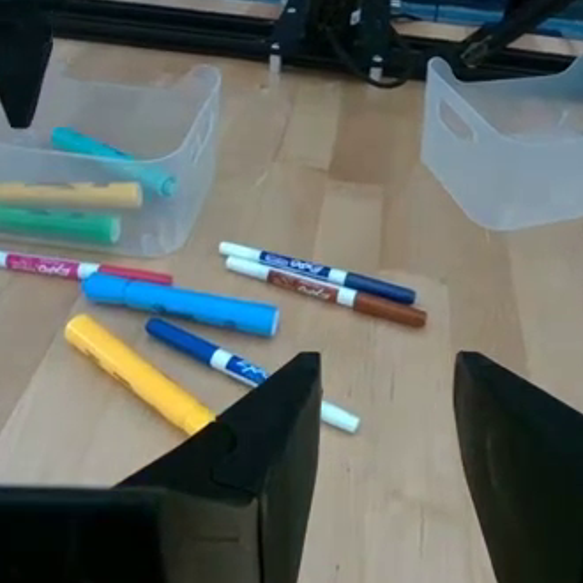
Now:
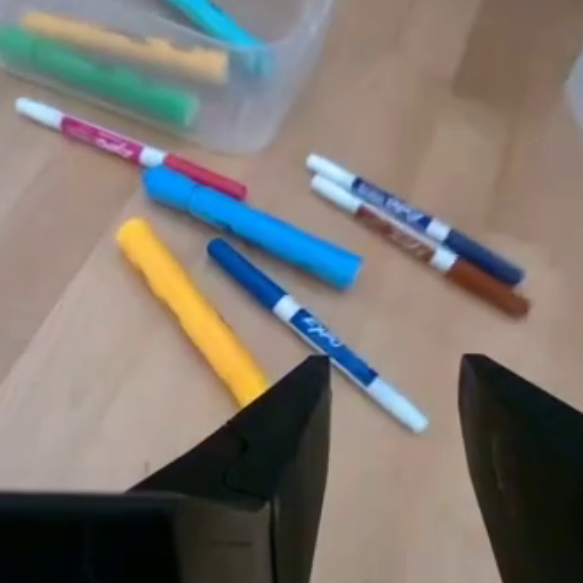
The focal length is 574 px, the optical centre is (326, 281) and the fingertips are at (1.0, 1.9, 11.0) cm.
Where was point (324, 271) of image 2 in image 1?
[247, 324]
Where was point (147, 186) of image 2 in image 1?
[87, 292]
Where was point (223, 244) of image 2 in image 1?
[158, 322]
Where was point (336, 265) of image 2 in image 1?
[257, 317]
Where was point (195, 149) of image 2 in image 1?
[123, 258]
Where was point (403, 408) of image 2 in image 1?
[334, 414]
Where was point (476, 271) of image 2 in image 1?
[375, 299]
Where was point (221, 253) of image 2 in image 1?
[158, 329]
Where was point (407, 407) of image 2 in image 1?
[337, 412]
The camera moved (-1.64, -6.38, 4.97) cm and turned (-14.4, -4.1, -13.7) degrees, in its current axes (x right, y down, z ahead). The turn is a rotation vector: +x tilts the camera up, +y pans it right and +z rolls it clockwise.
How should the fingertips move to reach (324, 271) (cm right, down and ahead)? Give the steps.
Same point in image 1: (247, 324)
Lens distortion: small
Corrected for the turn = (247, 324) rotated by (14.4, 4.1, 13.7) degrees = (297, 165)
Disparity in y = 165 - 271 = -106 px
Pixels from centre = 165 - 281 = -116 px
Depth = (focal length × move down - pixels from centre × move ahead) / disparity = (574 × (-6.38) - (-116) × 4.97) / (-106) = (-3662.12 - (-576.52)) / (-106) = -3085.6 / (-106) = 29.1 cm
Right of the camera = (x - centre x) × depth / focal length = (324 - 326) × 29.1 / 574 = -0.1 cm
Down from the camera = (y - centre y) × depth / focal length = (271 - 281) × 29.1 / 574 = -0.5 cm
From the fingertips = (right, down, depth) - fingertips = (-0.1, -0.5, 29.1) - (1.0, 1.9, 11.0) = (-1.1, -2.4, 18.1) cm
Would the fingertips close on that exact spot? no
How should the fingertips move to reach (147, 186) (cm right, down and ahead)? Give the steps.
Same point in image 1: (87, 292)
Lens distortion: small
Corrected for the turn = (87, 292) rotated by (14.4, 4.1, 13.7) degrees = (147, 95)
Disparity in y = 95 - 186 = -91 px
Pixels from centre = 95 - 281 = -186 px
Depth = (focal length × move down - pixels from centre × move ahead) / disparity = (574 × (-6.38) - (-186) × 4.97) / (-91) = (-3662.12 - (-924.42)) / (-91) = -2737.7 / (-91) = 30.1 cm
Right of the camera = (x - centre x) × depth / focal length = (147 - 326) × 30.1 / 574 = -9.4 cm
Down from the camera = (y - centre y) × depth / focal length = (186 - 281) × 30.1 / 574 = -5.0 cm
From the fingertips = (right, down, depth) - fingertips = (-9.4, -5.0, 30.1) - (1.0, 1.9, 11.0) = (-10.4, -6.9, 19.1) cm
Would the fingertips close on that exact spot? no
